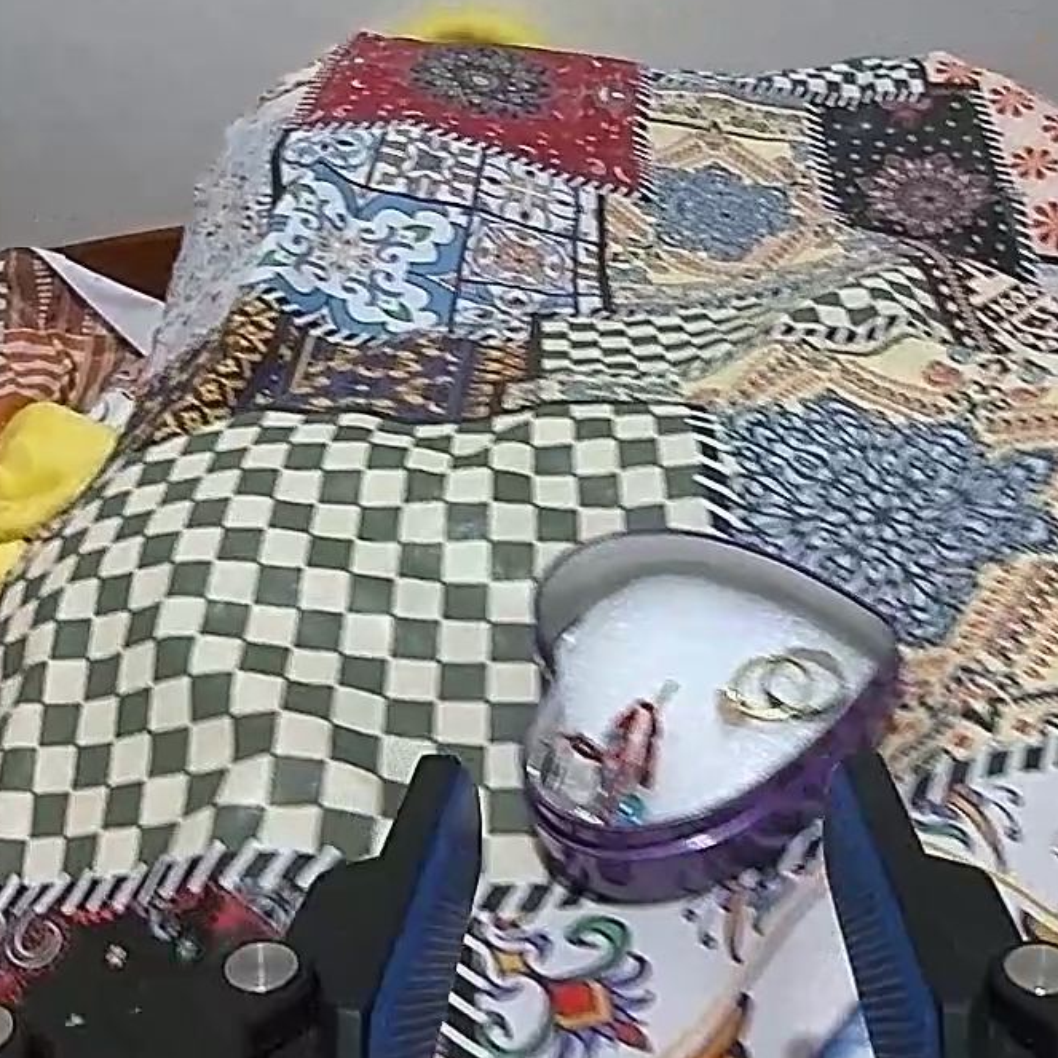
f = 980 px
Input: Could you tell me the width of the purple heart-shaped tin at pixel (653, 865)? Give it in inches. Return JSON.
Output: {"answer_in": 3.4}
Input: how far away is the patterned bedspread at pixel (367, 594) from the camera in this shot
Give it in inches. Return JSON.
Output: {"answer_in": 11.6}
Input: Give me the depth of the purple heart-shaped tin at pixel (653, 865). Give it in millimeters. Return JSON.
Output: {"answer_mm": 223}
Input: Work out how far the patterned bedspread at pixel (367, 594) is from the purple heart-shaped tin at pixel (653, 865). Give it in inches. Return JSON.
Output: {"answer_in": 5.1}
